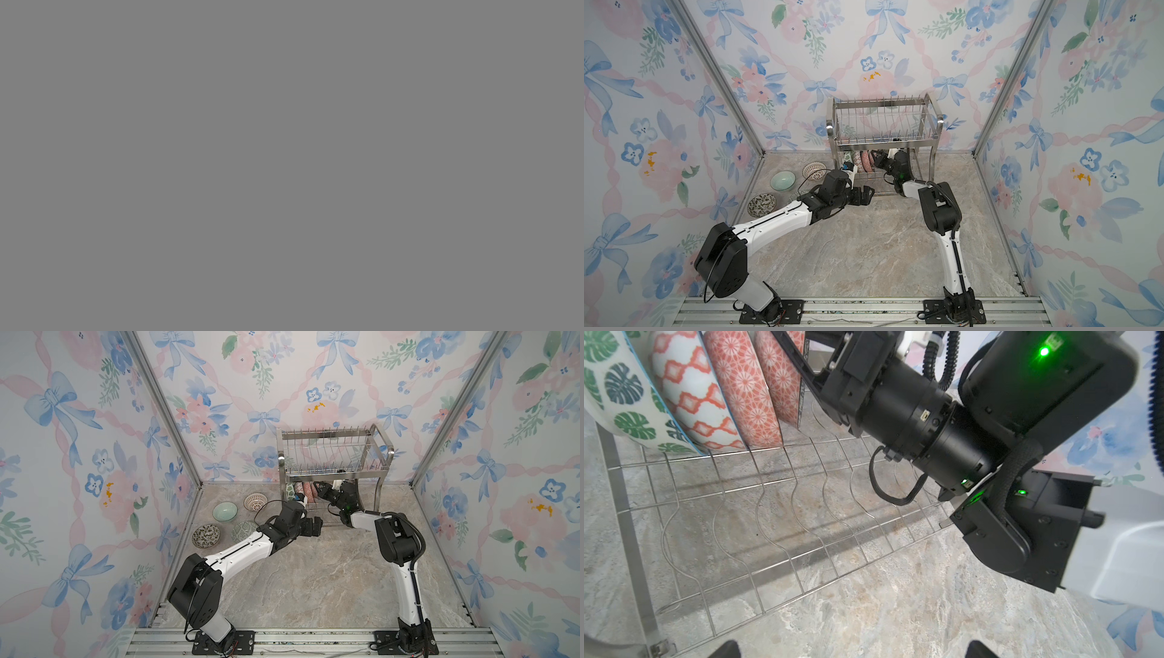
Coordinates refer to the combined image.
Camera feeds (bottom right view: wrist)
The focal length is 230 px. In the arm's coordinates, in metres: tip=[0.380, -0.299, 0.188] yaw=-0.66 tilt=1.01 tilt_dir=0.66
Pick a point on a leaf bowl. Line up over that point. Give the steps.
Leaf bowl: pixel (618, 386)
Spot straight below the gripper: (791, 655)
Offset right in the picture ≈ -0.149 m
Offset up in the picture ≈ 0.149 m
Picture right, in the arm's axes = (cos(yaw), sin(yaw)) = (cos(-0.66), sin(-0.66)) = (0.790, -0.613)
Picture up, in the arm's axes = (-sin(yaw), cos(yaw)) = (0.613, 0.790)
Move = offset right × picture right + offset up × picture up = -0.149 × (0.790, -0.613) + 0.149 × (0.613, 0.790) = (-0.026, 0.209) m
Goal = tip + move = (0.380, -0.299) + (-0.026, 0.209) = (0.354, -0.090) m
Distance to move = √((-0.026)² + 0.209²) = 0.211 m
Lined up before moving (within 0.02 m)? 0.211 ≥ 0.02, so no
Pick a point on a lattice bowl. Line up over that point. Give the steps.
Lattice bowl: pixel (688, 386)
Spot straight below the gripper: (791, 655)
Offset right in the picture ≈ -0.114 m
Offset up in the picture ≈ 0.168 m
Picture right, in the arm's axes = (cos(yaw), sin(yaw)) = (cos(-0.66), sin(-0.66)) = (0.790, -0.613)
Picture up, in the arm's axes = (-sin(yaw), cos(yaw)) = (0.613, 0.790)
Move = offset right × picture right + offset up × picture up = -0.114 × (0.790, -0.613) + 0.168 × (0.613, 0.790) = (0.013, 0.203) m
Goal = tip + move = (0.380, -0.299) + (0.013, 0.203) = (0.393, -0.096) m
Distance to move = √(0.013² + 0.203²) = 0.203 m
Lined up before moving (within 0.02 m)? 0.203 ≥ 0.02, so no
